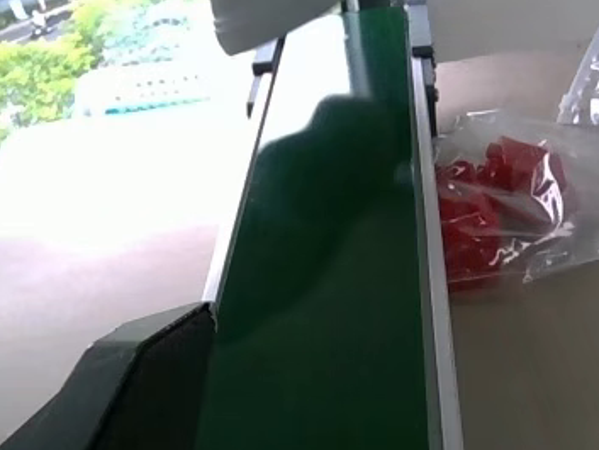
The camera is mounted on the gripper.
[request] The point at column 414, row 197 vs the point at column 554, row 106: is the first one farther from the camera? Write 1 for yes and 0 for no.
[reply] 0
[request] The point at column 418, row 170 vs the point at column 184, row 348: is the first one farther from the camera? Write 1 for yes and 0 for no.
[reply] 1
[request] The point at column 538, row 405 vs the point at column 167, row 197: is the first one farther from the camera? Write 1 for yes and 0 for no.
[reply] 0
[request] distance camera the point at column 531, row 201
Reply in plain English.
[reply] Along the camera's viewing axis, the point at column 531, row 201 is 32.1 centimetres out.
[request] In three-dimensional space, how far apart are the point at column 414, row 197 and the point at column 531, row 201? Reply in plain English.
[reply] From the point at column 414, row 197 to the point at column 531, row 201 it is 7.4 centimetres.
